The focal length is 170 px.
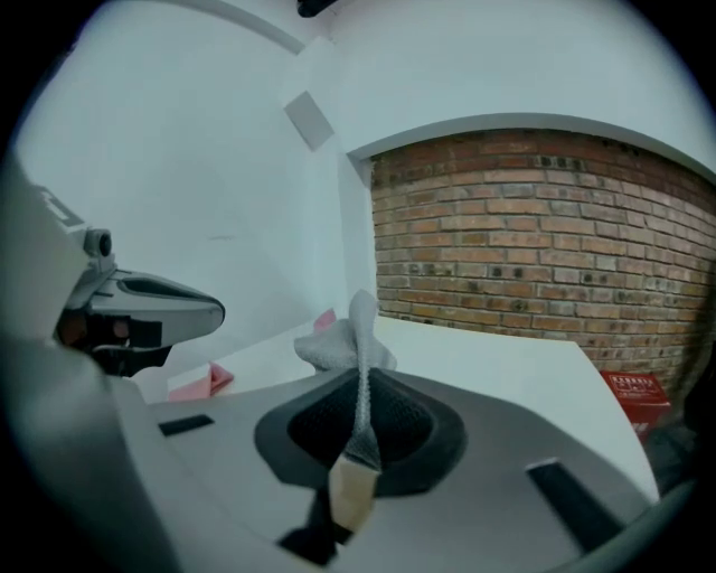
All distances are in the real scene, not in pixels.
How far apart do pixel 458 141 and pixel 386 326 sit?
749mm

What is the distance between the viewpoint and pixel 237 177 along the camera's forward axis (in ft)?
1.345

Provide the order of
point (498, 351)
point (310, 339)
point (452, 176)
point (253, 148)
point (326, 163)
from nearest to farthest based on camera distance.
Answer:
point (310, 339)
point (498, 351)
point (253, 148)
point (452, 176)
point (326, 163)

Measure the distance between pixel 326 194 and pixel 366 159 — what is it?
0.291m

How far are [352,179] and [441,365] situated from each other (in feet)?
2.423

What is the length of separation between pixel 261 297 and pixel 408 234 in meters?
0.617

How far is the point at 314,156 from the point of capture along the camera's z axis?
2.029ft

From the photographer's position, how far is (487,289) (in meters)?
0.541

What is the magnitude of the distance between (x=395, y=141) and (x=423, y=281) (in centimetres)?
57.5

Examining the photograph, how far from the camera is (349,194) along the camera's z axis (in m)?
0.643

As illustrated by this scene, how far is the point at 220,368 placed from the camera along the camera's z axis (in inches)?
10.43

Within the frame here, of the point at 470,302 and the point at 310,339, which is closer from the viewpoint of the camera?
the point at 310,339

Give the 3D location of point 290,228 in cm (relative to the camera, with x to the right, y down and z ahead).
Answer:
(-27.7, -21.8, 59.8)

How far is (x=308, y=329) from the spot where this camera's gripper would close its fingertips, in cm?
44.7

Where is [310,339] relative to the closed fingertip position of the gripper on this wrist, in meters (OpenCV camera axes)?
(-0.033, -0.012, 0.015)

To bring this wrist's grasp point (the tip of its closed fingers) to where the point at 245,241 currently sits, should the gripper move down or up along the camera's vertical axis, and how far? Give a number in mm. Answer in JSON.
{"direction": "up", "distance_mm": 195}

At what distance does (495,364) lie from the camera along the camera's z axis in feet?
0.894

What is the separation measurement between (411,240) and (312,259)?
42.4cm

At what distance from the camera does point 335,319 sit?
0.511 metres

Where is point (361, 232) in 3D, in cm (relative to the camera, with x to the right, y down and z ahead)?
(-0.3, -23.6, 72.3)

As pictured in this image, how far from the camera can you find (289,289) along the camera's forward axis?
2.004 feet

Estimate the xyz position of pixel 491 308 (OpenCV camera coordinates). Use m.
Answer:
(0.485, 0.085, 0.539)

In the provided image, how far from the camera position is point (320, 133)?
1.803ft

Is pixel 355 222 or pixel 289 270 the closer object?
pixel 289 270

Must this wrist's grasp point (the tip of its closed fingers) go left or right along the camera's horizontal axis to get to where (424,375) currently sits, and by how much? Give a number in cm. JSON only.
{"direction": "right", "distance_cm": 12.3}

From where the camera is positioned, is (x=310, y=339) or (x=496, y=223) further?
(x=496, y=223)

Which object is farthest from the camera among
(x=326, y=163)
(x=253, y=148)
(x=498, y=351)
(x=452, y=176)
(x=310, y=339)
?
(x=326, y=163)
